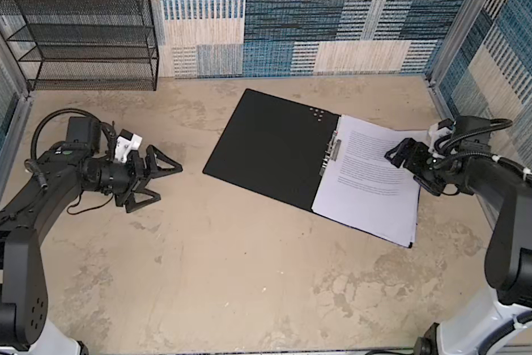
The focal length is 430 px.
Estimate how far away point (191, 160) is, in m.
1.06
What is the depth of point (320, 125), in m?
1.13
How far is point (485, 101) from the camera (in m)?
1.06
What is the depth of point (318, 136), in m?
1.11
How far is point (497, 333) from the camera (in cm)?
56.2
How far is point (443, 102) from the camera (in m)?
1.24
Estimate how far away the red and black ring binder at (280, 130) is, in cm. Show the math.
Edge pixels: (228, 113), (333, 146)
Actual span ≈ 28.6 cm
Span in pixels = sqrt((333 - 228)^2 + (146 - 113)^2) = 110 px
Distance = focal length * actual span / span in pixels = 430 * 28.6 / 110 = 111.8 cm
